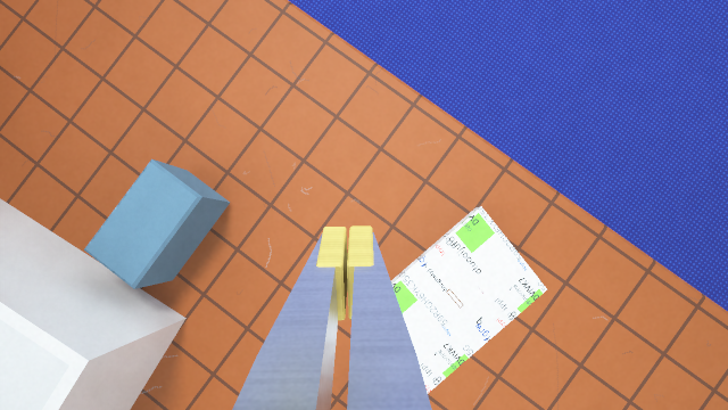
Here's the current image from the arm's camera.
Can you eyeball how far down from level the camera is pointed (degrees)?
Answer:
86°
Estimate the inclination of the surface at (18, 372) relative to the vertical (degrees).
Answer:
90°
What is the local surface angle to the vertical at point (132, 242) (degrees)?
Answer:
90°
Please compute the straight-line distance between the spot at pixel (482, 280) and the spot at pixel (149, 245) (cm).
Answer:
16.2cm
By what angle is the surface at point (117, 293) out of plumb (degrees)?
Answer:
0°
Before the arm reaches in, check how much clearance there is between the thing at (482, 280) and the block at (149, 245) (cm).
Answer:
9.0cm
